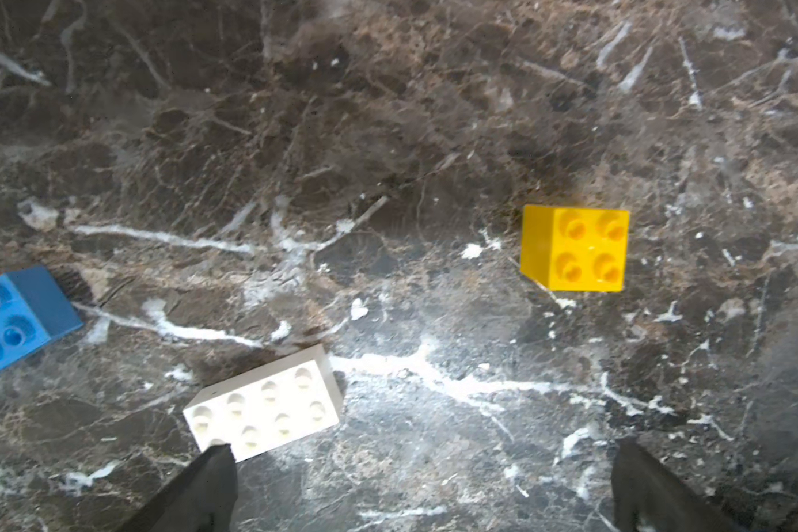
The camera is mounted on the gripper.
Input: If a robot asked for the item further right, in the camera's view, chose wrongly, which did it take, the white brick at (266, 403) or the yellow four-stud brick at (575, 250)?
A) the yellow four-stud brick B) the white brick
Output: B) the white brick
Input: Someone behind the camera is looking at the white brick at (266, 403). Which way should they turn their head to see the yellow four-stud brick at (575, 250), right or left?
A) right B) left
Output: A) right
